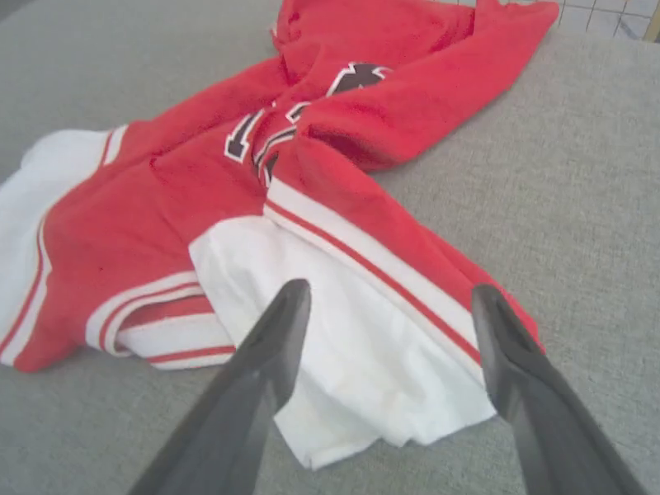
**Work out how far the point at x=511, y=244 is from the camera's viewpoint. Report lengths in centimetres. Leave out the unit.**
19.4

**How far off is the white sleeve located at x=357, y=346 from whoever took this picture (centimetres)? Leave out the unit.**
17.4

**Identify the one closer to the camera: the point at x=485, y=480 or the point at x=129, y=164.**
point at x=485, y=480

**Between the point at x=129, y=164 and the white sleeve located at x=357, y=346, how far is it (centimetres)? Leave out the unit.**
16.9

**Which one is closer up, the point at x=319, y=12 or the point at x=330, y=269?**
point at x=330, y=269

